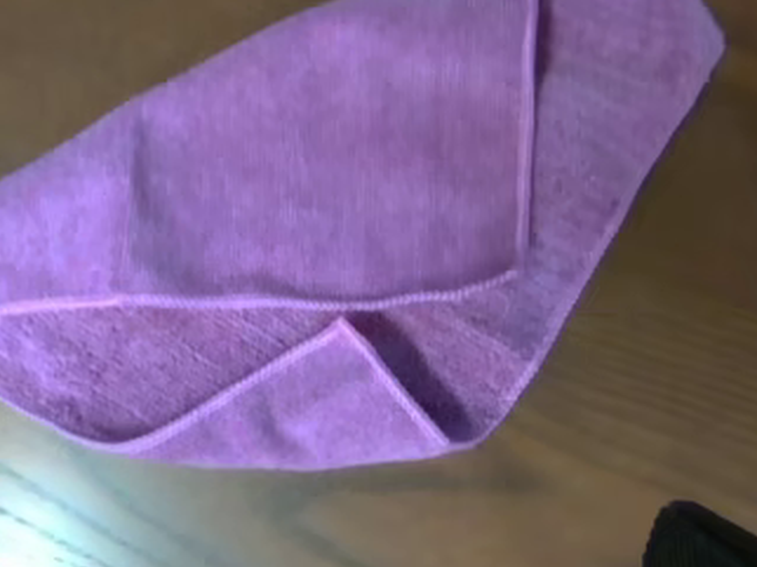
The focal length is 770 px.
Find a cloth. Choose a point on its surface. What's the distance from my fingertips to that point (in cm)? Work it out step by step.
Where the fingertips would meet: pixel (271, 557), depth: about 9.5 cm
Cloth: pixel (262, 288), depth: about 31.9 cm
Ahead = object depth - fingertip depth = 31.9 - 9.5 = 22.4 cm
Right of the fingertips: about -0.4 cm
Down from the fingertips: about -3.0 cm
Total distance = sqrt(ahead^2 + right^2 + down^2) = sqrt(22.4^2 + (-0.4)^2 + (-3.0)^2) = 22.6 cm
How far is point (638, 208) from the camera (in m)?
0.315
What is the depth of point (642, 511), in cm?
29.9
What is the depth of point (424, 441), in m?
0.284
